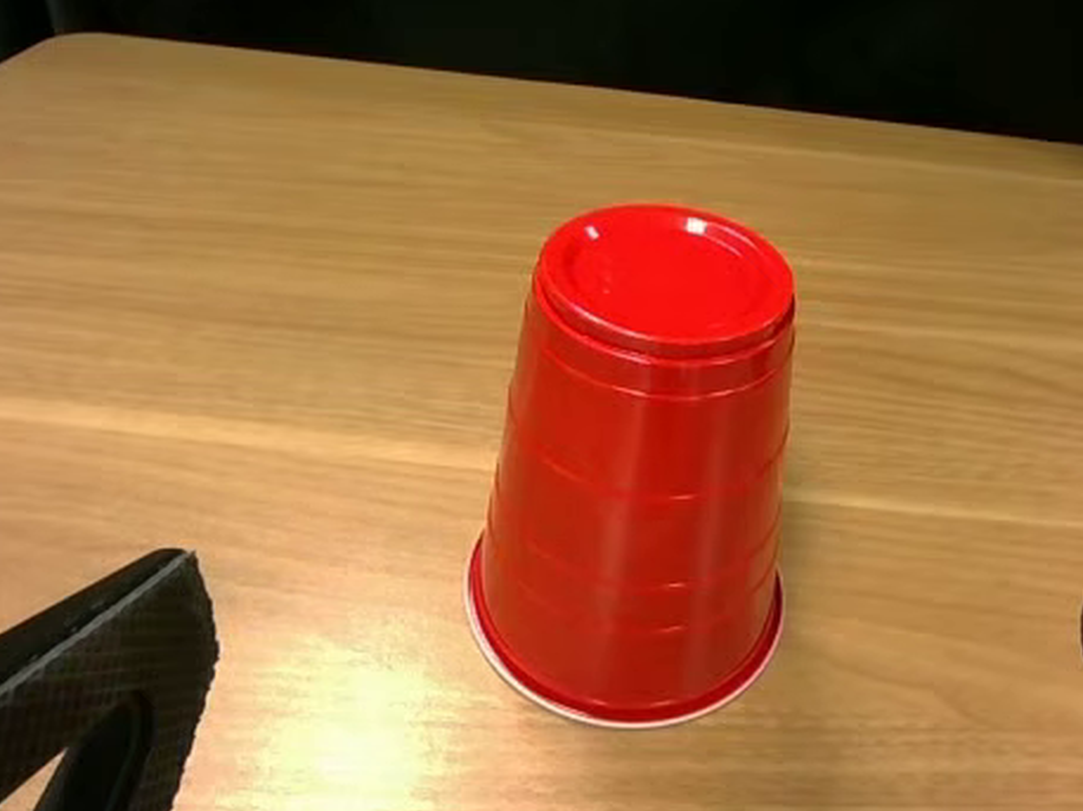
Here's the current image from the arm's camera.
How long do you think the red cup seen at (623, 571) is in millimetres? Digits only.
Answer:
136
How far should the jaws open to grab the red cup seen at (623, 571) in millimetres? Digits only.
Answer:
70
